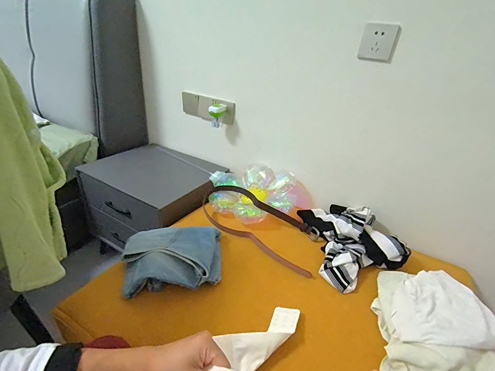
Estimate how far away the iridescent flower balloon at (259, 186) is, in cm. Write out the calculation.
Edge pixels: (208, 200), (296, 185)
True span ≈ 32.1 cm
Apparent span = sqrt((296 - 208)^2 + (200 - 185)^2) = 89 px
Focal length ≈ 260 px
Depth = focal length * true span / apparent span = 260 * 32.1 / 89 = 93.8 cm
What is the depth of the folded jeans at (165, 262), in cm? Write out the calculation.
Edge pixels: (124, 266), (220, 253)
True span ≈ 25.0 cm
Apparent span = sqrt((220 - 124)^2 + (266 - 253)^2) = 97 px
Depth = focal length * true span / apparent span = 260 * 25.0 / 97 = 67.0 cm
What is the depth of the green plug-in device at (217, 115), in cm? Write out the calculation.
Edge pixels: (217, 103), (217, 128)
True span ≈ 9.6 cm
Apparent span = 128 - 103 = 25 px
Depth = focal length * true span / apparent span = 260 * 9.6 / 25 = 99.8 cm
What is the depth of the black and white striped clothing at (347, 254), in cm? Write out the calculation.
Edge pixels: (309, 209), (351, 292)
True span ≈ 27.9 cm
Apparent span = sqrt((351 - 309)^2 + (292 - 209)^2) = 93 px
Depth = focal length * true span / apparent span = 260 * 27.9 / 93 = 78.0 cm
